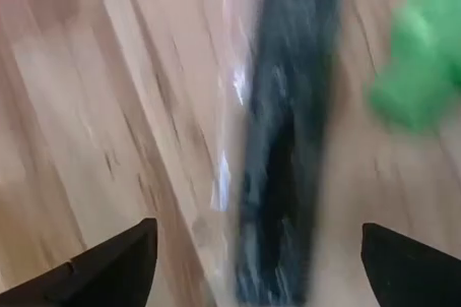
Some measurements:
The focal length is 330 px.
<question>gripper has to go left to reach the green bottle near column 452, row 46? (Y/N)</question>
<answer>N</answer>
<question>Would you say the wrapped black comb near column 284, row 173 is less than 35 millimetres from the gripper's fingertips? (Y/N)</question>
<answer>Y</answer>
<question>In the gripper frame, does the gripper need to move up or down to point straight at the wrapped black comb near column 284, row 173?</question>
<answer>up</answer>
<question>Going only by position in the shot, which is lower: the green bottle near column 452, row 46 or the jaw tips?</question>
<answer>the jaw tips</answer>
